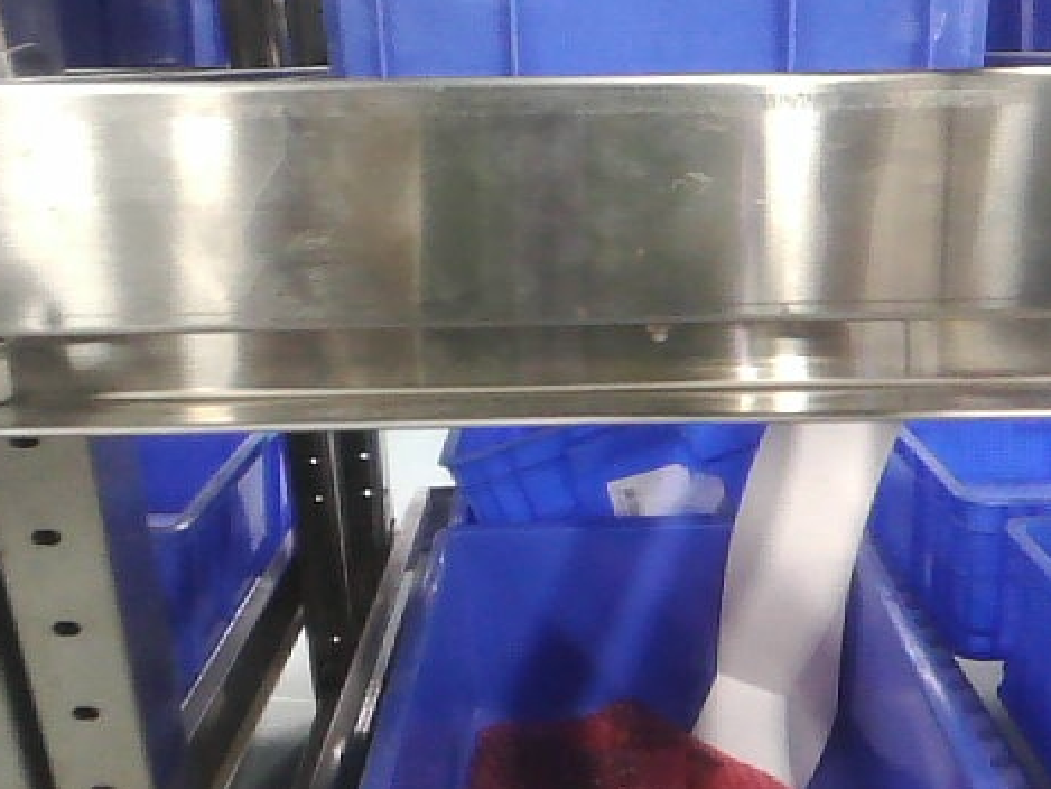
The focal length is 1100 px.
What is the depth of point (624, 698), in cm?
94.8
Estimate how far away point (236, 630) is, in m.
1.098
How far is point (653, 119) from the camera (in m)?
0.299
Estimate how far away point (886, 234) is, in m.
0.307
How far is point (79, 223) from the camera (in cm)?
30.6
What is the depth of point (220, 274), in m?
0.307
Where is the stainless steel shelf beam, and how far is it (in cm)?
(256, 249), 30.6 cm
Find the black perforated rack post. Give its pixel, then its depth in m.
(341, 478), 1.245 m
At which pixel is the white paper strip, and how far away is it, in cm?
(801, 509), 89.3 cm
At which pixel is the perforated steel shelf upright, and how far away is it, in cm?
(16, 557), 49.5 cm
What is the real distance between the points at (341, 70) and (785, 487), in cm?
51.0
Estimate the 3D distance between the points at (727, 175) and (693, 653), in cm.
70.3
